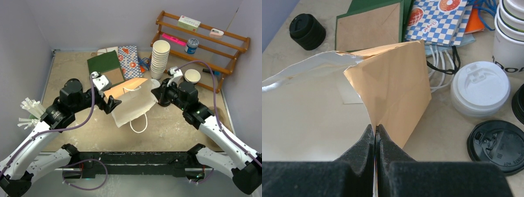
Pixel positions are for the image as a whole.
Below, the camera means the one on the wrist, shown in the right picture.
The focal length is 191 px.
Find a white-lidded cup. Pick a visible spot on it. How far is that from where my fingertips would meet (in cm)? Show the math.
Where the fingertips would meet: pixel (375, 128), depth ≈ 15.0 cm
White-lidded cup: pixel (480, 87), depth ≈ 31.2 cm
Forward = object depth - fingertip depth = 31.2 - 15.0 = 16.2 cm
Right of the fingertips ≈ 17.2 cm
Down from the fingertips ≈ -4.9 cm
Distance = √(forward² + right² + down²) = √(16.2² + 17.2² + (-4.9)²) = 24.1 cm
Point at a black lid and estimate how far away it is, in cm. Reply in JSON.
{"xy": [499, 147], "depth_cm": 29.8}
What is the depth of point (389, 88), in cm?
16.3
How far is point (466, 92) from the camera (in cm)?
31.6
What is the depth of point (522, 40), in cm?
25.3
